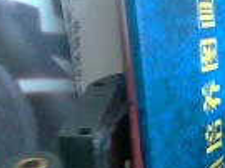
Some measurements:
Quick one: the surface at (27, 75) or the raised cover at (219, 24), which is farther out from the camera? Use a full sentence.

Of the raised cover at (219, 24) and the surface at (27, 75), the more remote from the camera is the surface at (27, 75).

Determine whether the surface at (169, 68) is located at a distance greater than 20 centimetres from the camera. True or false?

False

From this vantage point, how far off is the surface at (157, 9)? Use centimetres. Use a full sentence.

The surface at (157, 9) appears at a camera distance of 8.5 centimetres.

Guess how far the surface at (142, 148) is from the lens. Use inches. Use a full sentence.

The distance between the lens and the surface at (142, 148) is 3.3 inches.

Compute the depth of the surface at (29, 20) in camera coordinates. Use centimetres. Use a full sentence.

The range from the camera to the surface at (29, 20) is 17.3 centimetres.

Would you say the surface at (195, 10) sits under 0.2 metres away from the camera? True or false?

True

